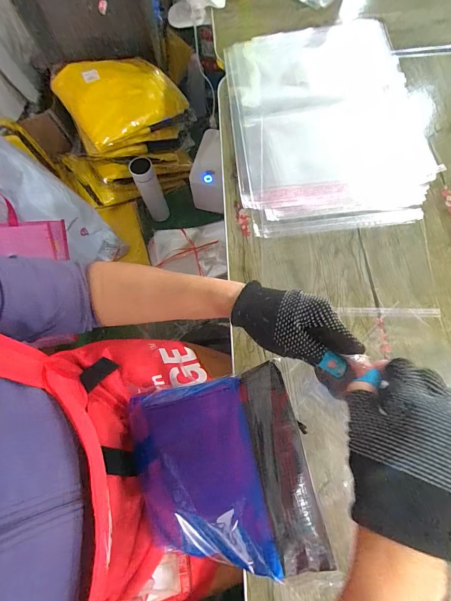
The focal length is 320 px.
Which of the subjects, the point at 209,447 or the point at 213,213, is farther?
the point at 213,213

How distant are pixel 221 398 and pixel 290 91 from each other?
568 mm

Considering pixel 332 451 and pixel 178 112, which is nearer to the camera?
pixel 332 451

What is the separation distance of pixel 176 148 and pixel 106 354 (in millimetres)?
681

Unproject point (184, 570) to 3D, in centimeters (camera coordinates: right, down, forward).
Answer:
(-5.5, 35.8, 42.0)

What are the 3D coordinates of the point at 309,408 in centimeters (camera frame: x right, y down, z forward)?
(11.3, 14.5, 42.8)

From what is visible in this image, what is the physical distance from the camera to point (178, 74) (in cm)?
103.6

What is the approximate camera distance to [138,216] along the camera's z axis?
1.014 m

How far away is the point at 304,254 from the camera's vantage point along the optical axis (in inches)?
19.18

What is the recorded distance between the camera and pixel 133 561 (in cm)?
40.8

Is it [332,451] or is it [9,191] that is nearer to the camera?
[332,451]

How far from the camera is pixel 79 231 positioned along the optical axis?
835 millimetres

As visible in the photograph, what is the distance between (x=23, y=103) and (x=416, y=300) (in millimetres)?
1048

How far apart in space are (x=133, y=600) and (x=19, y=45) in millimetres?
1230

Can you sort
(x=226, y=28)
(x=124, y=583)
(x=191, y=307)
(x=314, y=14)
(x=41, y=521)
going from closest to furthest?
(x=41, y=521)
(x=191, y=307)
(x=124, y=583)
(x=314, y=14)
(x=226, y=28)

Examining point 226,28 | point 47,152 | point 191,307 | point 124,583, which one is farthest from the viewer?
point 47,152

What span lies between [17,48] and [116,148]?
0.394 metres

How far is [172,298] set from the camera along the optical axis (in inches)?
13.30

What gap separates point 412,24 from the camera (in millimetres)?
658

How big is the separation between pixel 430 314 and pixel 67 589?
503 mm

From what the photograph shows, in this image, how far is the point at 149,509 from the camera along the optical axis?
40.2cm

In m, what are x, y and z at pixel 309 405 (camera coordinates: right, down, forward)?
(0.114, 0.142, 0.429)

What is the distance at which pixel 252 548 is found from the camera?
30.1 cm
